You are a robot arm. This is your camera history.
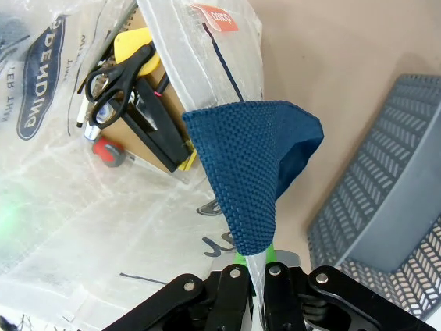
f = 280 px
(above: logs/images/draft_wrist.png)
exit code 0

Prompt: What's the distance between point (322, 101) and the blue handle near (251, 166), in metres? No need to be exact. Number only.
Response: 0.29

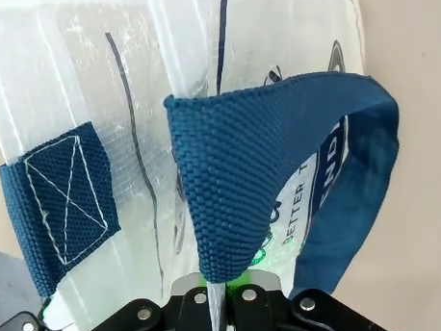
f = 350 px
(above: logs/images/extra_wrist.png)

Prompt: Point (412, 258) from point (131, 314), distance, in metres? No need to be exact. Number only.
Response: 0.40

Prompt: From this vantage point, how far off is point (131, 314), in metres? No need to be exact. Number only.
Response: 0.10

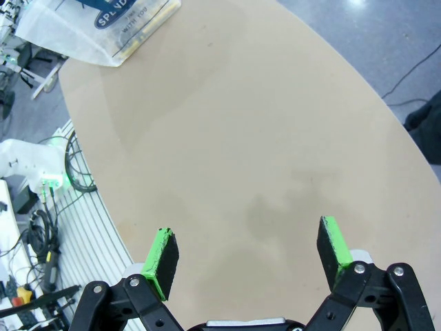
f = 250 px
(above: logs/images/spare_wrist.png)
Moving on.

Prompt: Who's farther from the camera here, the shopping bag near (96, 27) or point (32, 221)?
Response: point (32, 221)

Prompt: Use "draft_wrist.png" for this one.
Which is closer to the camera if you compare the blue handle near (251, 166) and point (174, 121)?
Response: blue handle near (251, 166)

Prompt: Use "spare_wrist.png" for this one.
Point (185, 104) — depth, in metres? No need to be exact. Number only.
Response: 0.51

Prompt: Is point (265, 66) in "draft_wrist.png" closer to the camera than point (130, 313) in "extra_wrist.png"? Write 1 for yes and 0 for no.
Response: 0

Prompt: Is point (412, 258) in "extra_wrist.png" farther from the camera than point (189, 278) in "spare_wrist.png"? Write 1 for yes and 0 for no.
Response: 0

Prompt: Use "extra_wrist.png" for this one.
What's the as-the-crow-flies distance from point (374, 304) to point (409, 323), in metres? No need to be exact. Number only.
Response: 0.08

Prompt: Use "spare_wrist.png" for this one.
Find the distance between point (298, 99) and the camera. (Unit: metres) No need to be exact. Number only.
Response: 0.45

